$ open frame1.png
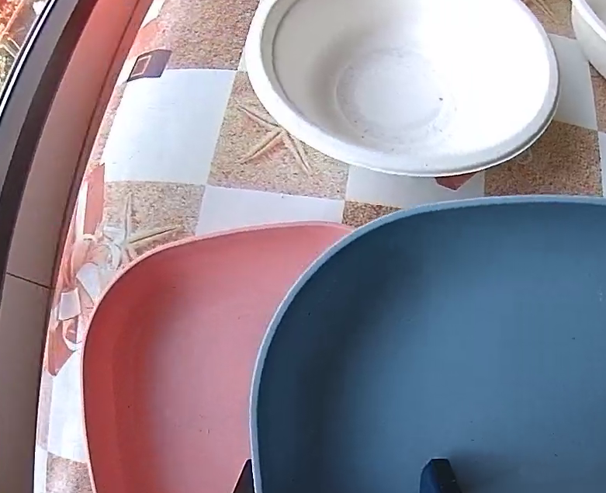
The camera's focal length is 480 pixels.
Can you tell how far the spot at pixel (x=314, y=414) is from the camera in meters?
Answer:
~0.112 m
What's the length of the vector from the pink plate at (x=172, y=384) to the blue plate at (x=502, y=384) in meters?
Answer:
~0.131 m
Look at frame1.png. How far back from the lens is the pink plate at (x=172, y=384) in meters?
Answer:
~0.186 m
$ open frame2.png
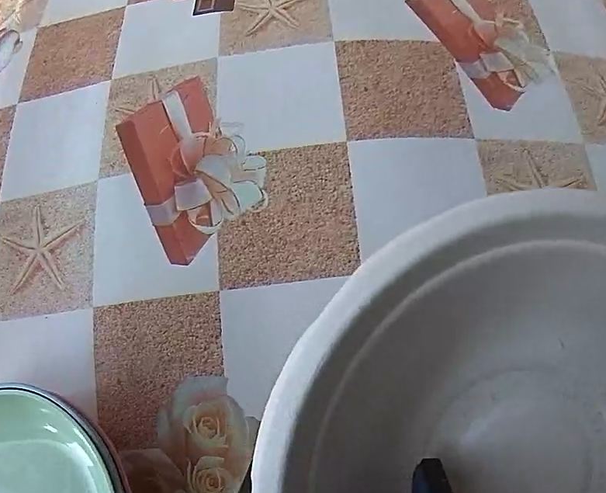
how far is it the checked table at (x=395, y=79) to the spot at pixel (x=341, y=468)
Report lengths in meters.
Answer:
~0.193 m
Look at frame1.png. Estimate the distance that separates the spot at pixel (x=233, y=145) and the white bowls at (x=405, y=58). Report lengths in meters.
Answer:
~0.097 m
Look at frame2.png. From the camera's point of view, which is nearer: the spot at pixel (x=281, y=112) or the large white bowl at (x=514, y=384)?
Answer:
The large white bowl at (x=514, y=384)
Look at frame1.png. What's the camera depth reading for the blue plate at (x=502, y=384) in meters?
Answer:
~0.114 m
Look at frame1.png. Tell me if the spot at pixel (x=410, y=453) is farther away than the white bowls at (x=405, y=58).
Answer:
No
